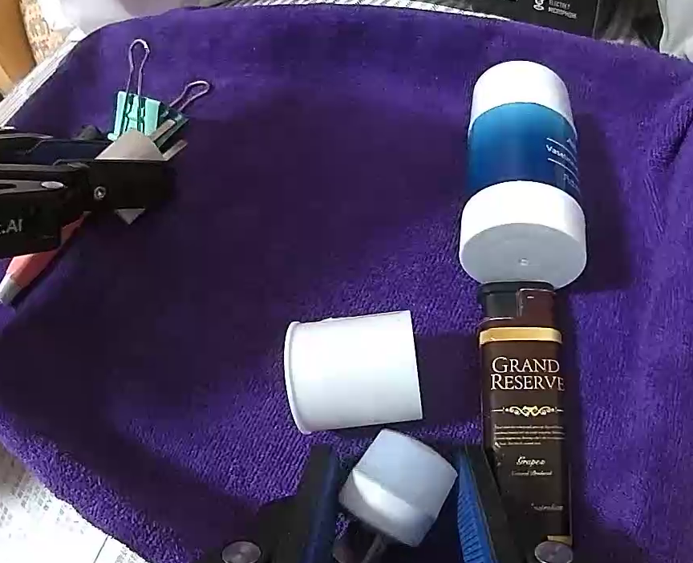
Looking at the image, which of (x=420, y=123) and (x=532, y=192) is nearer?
(x=532, y=192)

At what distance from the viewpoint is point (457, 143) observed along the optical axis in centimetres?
18.0

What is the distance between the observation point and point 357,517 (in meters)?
0.10

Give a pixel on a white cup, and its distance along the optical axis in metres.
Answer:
[355,372], 0.112 metres

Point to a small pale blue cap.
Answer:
(399, 496)

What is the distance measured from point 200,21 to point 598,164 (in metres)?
0.21

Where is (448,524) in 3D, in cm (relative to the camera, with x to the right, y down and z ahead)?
(2.5, 6.1, 11.1)

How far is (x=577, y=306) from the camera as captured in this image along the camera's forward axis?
13.6cm

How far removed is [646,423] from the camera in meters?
0.10

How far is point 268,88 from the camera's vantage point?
0.733 feet

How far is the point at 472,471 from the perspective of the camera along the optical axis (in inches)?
3.99

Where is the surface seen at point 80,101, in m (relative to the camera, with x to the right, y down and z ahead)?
(-0.161, -0.111, 0.252)

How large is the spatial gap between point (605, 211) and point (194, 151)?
0.17 m

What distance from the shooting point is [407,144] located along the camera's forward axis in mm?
185

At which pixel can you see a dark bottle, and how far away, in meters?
[524,400], 0.116 meters

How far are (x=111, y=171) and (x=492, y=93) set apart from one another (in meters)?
0.13

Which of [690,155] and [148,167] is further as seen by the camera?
[148,167]

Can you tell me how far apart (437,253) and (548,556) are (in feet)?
0.34

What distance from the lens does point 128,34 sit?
0.25 m
